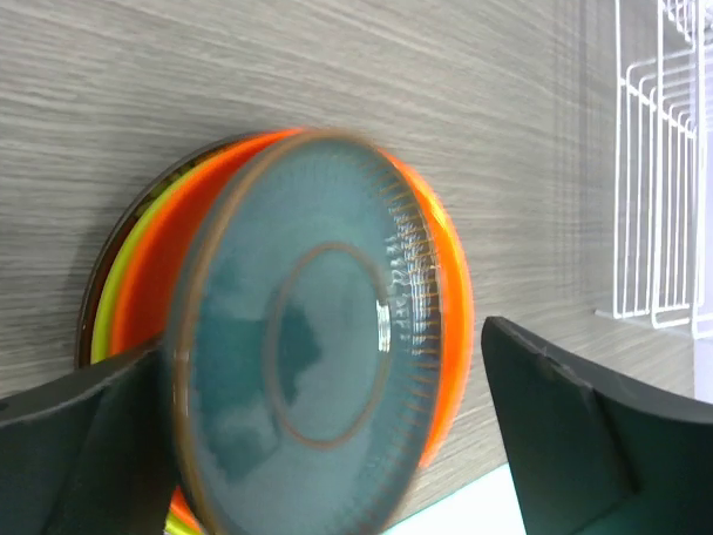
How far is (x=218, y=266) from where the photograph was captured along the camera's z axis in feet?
0.393

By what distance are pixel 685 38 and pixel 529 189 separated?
0.435 m

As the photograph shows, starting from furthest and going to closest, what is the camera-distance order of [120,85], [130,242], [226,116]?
1. [226,116]
2. [120,85]
3. [130,242]

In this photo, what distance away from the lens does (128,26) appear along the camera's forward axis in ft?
0.505

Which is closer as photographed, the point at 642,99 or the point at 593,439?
the point at 593,439

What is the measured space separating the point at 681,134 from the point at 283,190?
0.608 meters

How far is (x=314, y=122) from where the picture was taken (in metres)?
0.203

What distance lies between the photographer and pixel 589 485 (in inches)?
3.23

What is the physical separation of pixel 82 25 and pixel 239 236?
9.0 cm

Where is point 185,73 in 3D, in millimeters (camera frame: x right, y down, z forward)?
(-62, -70, 166)

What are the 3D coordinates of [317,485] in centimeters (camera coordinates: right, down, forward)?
(-1.3, 7.0, 14.7)

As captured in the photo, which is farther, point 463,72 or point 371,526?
point 463,72

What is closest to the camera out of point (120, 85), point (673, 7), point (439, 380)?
point (120, 85)

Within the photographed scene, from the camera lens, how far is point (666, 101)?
20.34 inches

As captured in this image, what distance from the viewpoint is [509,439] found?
0.122 meters

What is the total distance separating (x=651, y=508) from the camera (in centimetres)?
6.8

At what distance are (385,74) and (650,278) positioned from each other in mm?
403

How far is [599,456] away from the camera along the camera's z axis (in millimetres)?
78

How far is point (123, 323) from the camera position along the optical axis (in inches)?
4.92

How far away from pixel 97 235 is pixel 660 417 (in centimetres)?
15.5

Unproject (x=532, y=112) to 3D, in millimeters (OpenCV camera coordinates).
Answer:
(126, -111, 327)

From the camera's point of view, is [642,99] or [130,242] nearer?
[130,242]

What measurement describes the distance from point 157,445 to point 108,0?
140 millimetres
